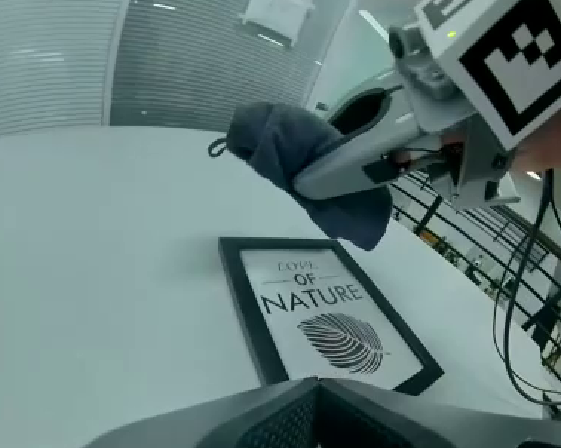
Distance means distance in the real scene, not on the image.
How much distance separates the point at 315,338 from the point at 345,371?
3.3 centimetres

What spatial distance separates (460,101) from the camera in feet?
0.247

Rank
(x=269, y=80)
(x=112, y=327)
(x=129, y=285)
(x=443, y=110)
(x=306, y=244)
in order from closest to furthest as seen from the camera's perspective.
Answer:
(x=443, y=110) → (x=112, y=327) → (x=129, y=285) → (x=306, y=244) → (x=269, y=80)

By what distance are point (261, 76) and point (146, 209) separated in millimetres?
1281

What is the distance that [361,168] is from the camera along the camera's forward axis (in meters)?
0.118

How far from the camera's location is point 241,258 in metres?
0.206

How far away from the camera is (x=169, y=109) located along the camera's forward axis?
1079 millimetres

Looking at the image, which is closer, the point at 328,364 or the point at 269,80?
the point at 328,364

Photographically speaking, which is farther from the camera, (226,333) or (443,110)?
(226,333)

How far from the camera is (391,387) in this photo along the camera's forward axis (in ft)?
0.409

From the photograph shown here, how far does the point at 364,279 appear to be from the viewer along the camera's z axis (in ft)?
0.773

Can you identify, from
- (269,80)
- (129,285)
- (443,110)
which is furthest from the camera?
(269,80)

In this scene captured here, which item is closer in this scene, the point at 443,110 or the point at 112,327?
the point at 443,110

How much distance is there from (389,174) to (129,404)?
187mm

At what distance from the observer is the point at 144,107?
3.305 feet

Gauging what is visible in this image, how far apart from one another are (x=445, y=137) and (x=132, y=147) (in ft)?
1.657

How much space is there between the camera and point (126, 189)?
0.904ft

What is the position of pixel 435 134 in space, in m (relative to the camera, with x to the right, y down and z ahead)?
(0.065, -0.042, 0.084)

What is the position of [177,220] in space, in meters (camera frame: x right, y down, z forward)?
(-0.113, -0.007, 0.244)

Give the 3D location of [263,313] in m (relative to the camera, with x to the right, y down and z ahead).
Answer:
(-0.014, 0.068, 0.162)

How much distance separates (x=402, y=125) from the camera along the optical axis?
3.78 inches

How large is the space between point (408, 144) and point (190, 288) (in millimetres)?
173

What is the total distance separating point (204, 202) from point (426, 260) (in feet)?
1.247
